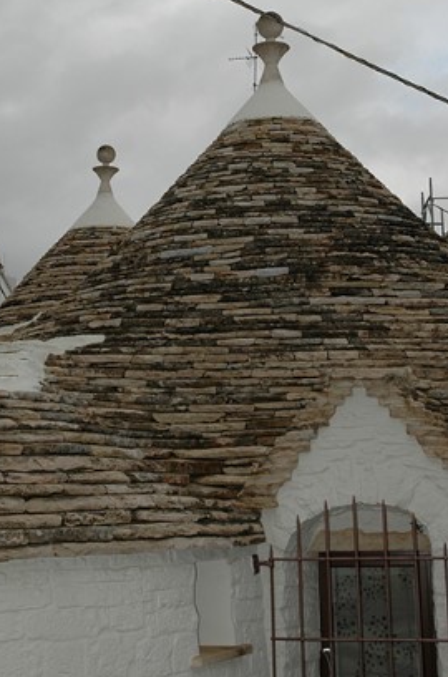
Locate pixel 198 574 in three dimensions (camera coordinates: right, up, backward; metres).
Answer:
(-0.17, -1.52, -6.89)

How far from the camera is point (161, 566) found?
6248mm

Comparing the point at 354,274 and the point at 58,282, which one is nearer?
the point at 354,274

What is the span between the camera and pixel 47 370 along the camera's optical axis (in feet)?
25.1

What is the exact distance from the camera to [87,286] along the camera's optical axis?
9.73 m

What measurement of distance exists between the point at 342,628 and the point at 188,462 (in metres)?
1.64

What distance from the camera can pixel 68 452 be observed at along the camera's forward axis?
6293 mm

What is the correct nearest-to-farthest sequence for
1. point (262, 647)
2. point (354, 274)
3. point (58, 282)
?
point (262, 647) < point (354, 274) < point (58, 282)

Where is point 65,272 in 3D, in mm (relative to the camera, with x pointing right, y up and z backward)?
(-1947, 805, -12987)

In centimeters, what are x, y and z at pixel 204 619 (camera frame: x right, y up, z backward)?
(-12, -179, -684)

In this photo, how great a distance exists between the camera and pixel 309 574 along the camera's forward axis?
7.47 metres

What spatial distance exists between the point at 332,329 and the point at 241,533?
2091 millimetres

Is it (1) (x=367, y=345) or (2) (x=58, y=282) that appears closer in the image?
(1) (x=367, y=345)

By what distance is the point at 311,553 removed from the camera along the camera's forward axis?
24.7 ft

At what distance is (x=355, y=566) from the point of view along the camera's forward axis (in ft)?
23.3

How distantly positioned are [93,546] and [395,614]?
265cm

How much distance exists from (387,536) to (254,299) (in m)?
2.34

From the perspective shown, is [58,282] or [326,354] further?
[58,282]

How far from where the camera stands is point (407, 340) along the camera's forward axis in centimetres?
822

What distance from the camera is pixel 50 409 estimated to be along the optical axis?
265 inches

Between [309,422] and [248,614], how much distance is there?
1308mm

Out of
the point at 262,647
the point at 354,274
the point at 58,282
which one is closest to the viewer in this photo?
the point at 262,647

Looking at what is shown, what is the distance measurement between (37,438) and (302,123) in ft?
17.7
